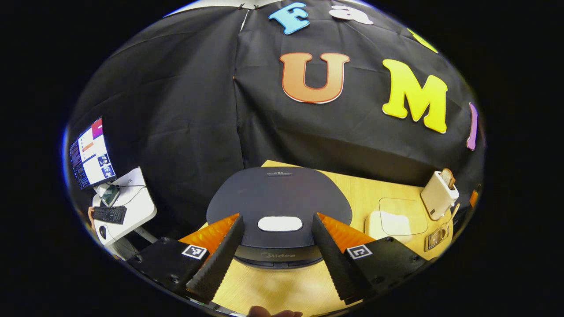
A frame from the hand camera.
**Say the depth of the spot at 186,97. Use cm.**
52.2 centimetres.

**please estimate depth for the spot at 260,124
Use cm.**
71.7 centimetres.

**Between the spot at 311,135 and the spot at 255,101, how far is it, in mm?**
352 millimetres.

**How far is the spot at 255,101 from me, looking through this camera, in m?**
0.657 metres.

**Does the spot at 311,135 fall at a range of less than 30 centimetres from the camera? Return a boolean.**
False

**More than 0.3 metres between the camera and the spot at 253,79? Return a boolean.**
True

